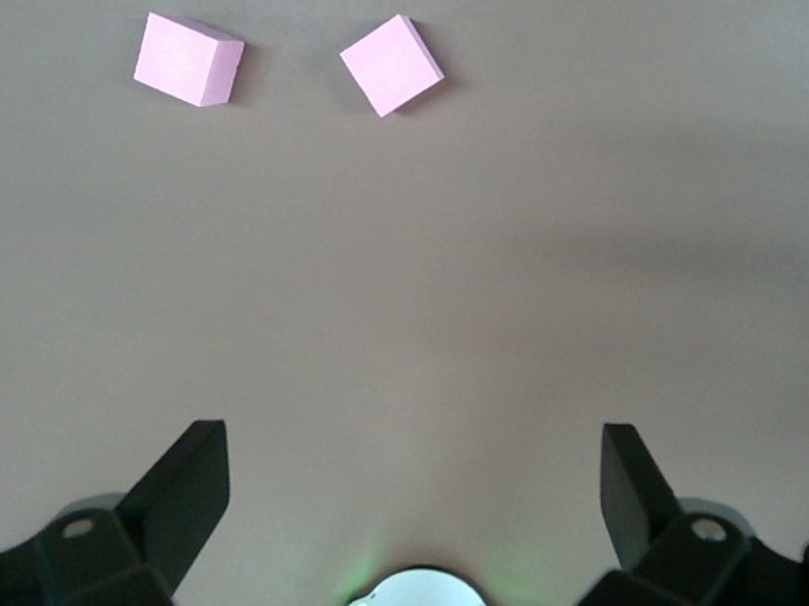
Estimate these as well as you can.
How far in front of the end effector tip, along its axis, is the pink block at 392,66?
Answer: 38 centimeters.
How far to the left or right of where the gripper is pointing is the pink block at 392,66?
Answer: Left 4 centimeters.
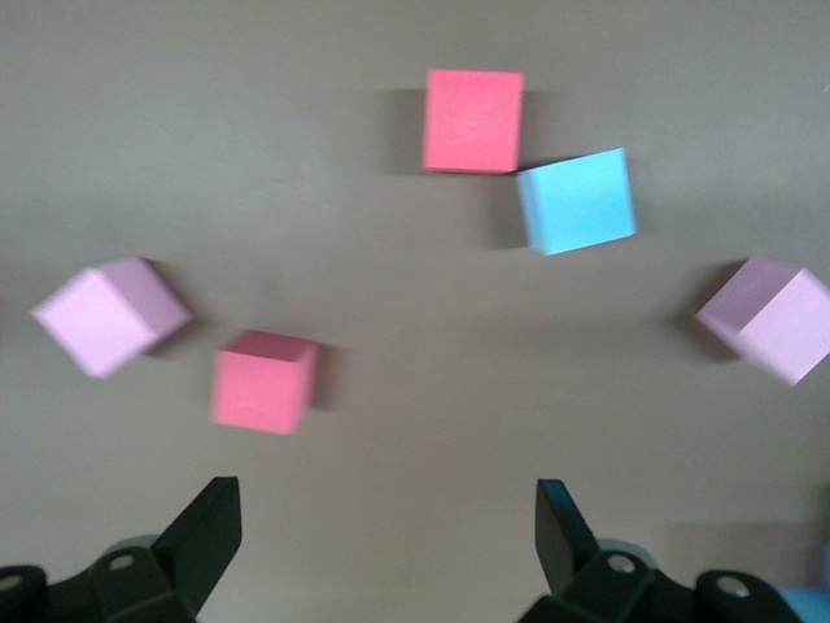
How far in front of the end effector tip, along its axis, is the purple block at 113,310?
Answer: 21 centimeters.
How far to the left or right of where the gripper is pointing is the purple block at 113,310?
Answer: Left 21 centimeters.
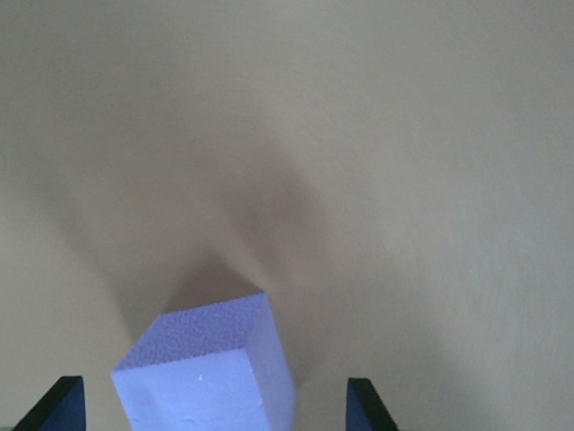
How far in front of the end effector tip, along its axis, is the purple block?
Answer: 1 centimeter.
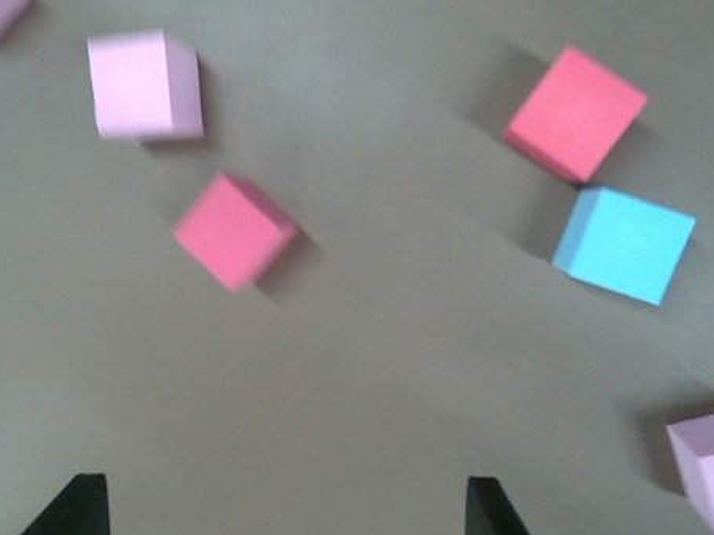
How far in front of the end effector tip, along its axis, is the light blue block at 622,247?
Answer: 23 centimeters.
